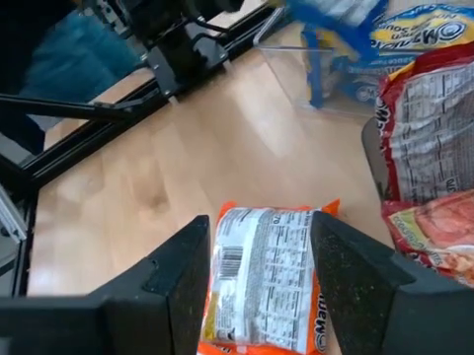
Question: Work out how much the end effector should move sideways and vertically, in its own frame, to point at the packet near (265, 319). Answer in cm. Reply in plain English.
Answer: To line the gripper up with the packet near (265, 319) in its own frame, it should move 1.6 centimetres to the right and 13.6 centimetres down.

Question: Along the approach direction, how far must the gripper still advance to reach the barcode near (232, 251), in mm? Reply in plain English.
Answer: For the fingertips to be even with the barcode near (232, 251), the arm must advance 149 millimetres.

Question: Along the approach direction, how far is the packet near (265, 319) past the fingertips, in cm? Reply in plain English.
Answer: The approach-axis offset between the TCP and the packet near (265, 319) is 9.8 centimetres.

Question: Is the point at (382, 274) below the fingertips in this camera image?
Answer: Yes.

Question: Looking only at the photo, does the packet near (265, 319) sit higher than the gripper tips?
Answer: No.

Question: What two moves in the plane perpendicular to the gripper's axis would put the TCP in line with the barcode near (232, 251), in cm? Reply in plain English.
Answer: The in-plane displacement from the gripper axis to the barcode near (232, 251) amounts to 0.9 centimetres to the left and 10.9 centimetres down.

